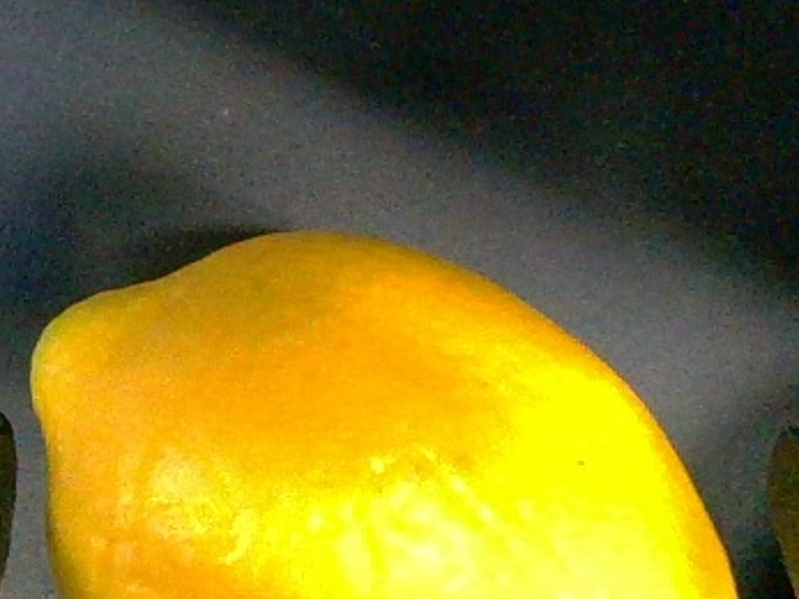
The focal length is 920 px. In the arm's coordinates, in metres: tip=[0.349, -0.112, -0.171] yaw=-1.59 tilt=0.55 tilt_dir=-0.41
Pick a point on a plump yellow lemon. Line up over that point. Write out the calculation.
Plump yellow lemon: pixel (385, 489)
Spot straight below the gripper: (388, 451)
Offset right in the picture ≈ -0.008 m
Offset up in the picture ≈ 0.003 m
Picture right, in the arm's axes = (cos(yaw), sin(yaw)) = (cos(-1.59), sin(-1.59)) = (-0.019, -1.000)
Picture up, in the arm's axes = (-sin(yaw), cos(yaw)) = (1.000, -0.019)
Move = offset right × picture right + offset up × picture up = -0.008 × (-0.019, -1.000) + 0.003 × (1.000, -0.019) = (0.003, 0.008) m
New position = tip + move = (0.349, -0.112) + (0.003, 0.008) = (0.352, -0.104) m
Distance to move = √(0.003² + 0.008²) = 0.009 m
Lined up already (within 0.02 m)? 0.009 < 0.02, so yes
